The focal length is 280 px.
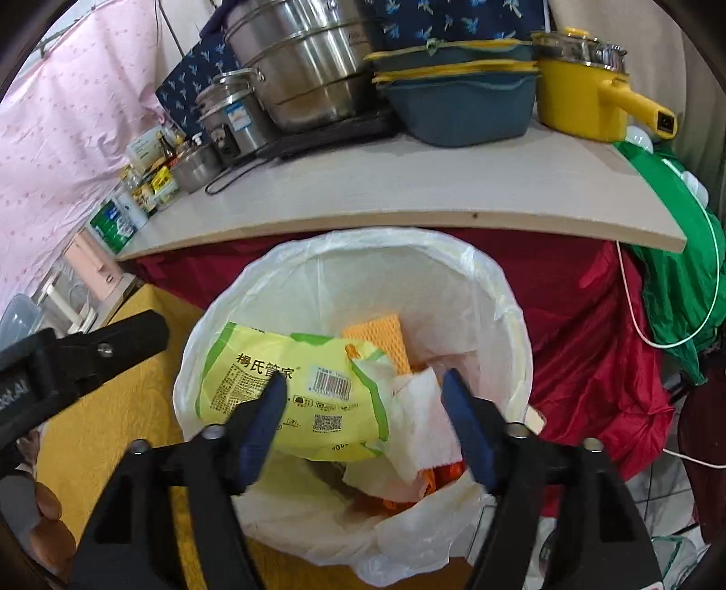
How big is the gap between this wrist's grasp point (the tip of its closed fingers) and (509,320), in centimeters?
8.9

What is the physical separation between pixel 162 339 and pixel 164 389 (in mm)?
206

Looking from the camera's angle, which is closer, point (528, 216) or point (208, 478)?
point (208, 478)

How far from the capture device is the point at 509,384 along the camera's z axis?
129 millimetres

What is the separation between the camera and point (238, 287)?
236mm

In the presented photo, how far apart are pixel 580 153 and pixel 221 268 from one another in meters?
0.751

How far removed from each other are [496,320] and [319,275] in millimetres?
173

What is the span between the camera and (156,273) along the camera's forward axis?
2.370ft

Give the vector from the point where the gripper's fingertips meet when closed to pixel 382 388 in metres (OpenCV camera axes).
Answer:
(0.013, 0.028, 0.082)

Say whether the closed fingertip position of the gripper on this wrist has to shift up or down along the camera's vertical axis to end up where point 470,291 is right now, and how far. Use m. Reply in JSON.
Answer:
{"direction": "up", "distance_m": 0.046}

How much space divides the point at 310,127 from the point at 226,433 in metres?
0.503

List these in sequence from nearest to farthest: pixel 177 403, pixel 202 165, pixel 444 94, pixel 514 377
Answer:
pixel 514 377 < pixel 177 403 < pixel 444 94 < pixel 202 165

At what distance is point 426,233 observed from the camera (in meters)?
0.217

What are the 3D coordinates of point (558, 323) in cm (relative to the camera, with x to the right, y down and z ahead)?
(35.4, 3.5, 42.7)

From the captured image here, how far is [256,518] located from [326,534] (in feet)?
0.132

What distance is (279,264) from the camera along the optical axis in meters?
0.255

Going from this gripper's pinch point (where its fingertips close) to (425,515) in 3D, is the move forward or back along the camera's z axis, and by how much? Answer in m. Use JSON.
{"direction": "back", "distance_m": 0.033}

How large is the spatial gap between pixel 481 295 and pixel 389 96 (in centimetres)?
30.6

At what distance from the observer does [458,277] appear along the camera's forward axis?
200 millimetres

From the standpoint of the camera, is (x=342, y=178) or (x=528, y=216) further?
(x=342, y=178)

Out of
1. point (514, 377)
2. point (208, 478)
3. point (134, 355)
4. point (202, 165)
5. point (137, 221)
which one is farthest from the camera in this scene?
point (137, 221)

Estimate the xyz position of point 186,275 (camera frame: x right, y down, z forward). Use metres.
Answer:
(-0.504, -0.083, 0.677)

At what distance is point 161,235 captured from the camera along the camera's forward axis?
525 mm

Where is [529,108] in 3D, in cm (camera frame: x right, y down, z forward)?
(21.5, -25.7, 25.3)

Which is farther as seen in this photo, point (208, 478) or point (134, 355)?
point (134, 355)

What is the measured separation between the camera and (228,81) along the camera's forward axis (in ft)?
1.560

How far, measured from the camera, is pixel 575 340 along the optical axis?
420 millimetres
